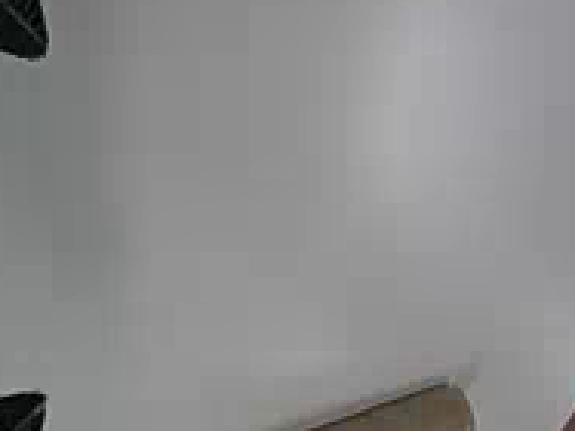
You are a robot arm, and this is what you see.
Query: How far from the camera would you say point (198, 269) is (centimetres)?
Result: 30.8 centimetres
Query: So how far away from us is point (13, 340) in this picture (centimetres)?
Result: 29.0 centimetres
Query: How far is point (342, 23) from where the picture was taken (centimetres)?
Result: 25.0 centimetres
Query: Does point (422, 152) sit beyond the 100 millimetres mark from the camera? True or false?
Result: True
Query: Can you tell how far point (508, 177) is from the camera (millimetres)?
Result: 358 millimetres
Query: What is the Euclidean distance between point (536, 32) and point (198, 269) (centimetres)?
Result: 18.6 centimetres
